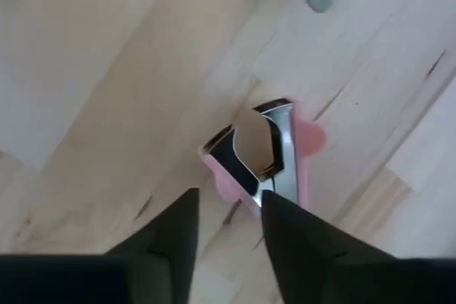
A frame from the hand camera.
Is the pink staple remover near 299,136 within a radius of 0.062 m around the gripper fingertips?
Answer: Yes
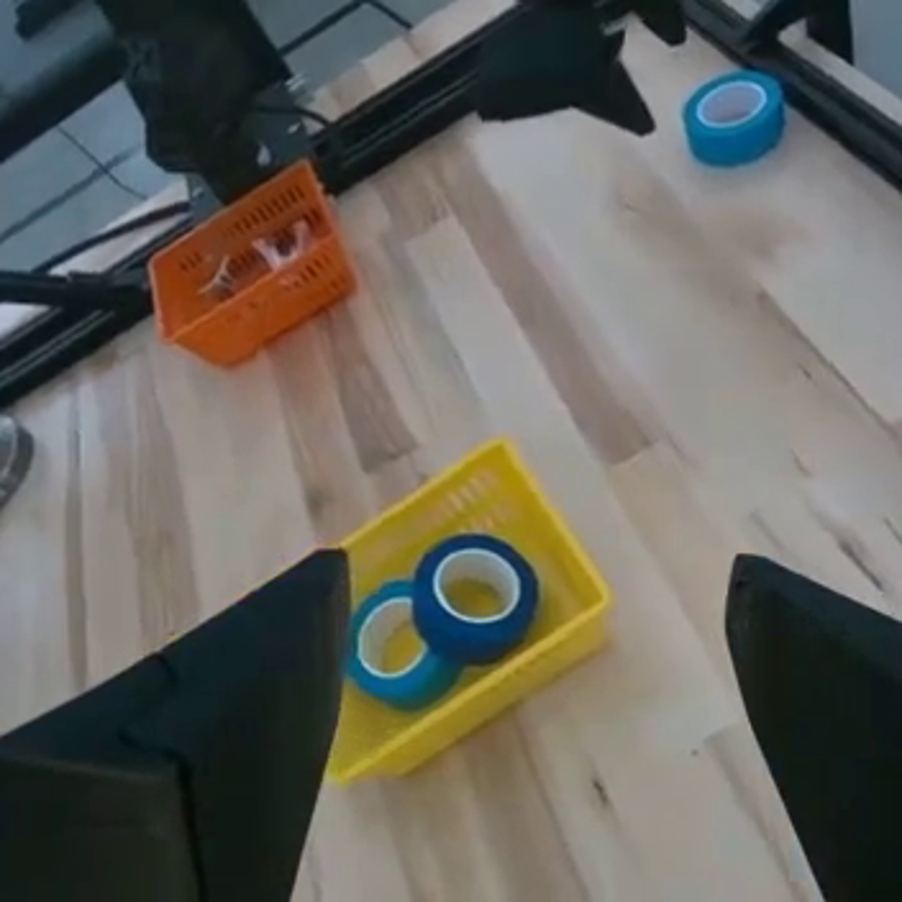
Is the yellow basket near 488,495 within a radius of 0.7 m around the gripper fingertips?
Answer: Yes
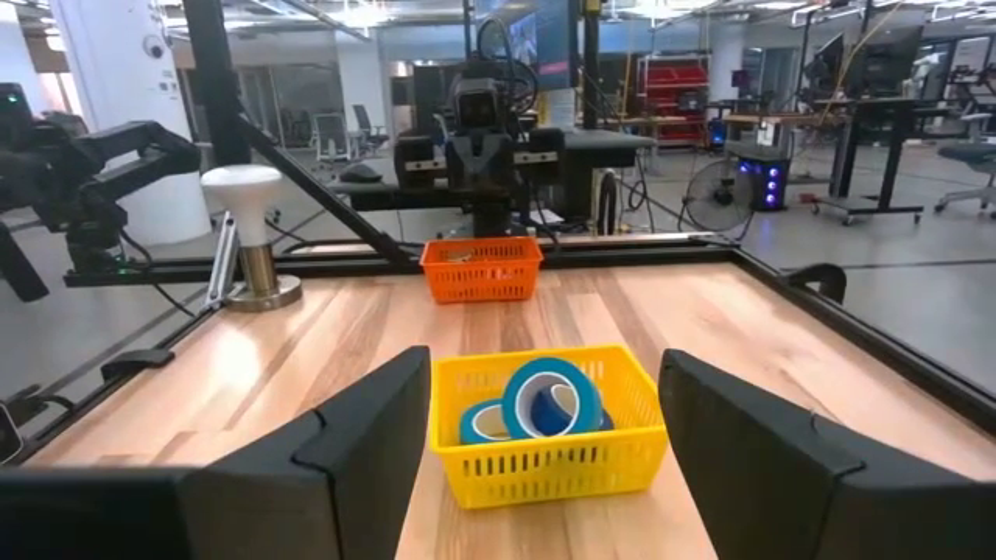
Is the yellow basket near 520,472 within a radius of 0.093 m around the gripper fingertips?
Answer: No
